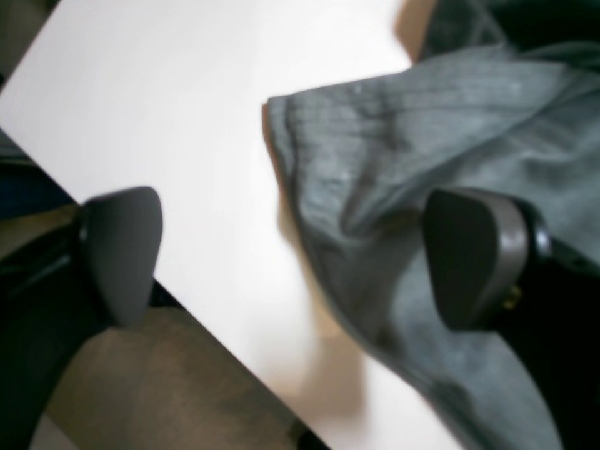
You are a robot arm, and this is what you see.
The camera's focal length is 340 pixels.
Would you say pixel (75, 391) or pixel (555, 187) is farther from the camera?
pixel (75, 391)
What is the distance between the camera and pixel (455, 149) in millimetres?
141
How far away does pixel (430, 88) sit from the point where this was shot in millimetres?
137
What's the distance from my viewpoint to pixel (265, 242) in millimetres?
158
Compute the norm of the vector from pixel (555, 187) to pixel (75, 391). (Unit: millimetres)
1304
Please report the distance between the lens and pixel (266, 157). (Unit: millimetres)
155
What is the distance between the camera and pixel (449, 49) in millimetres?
141
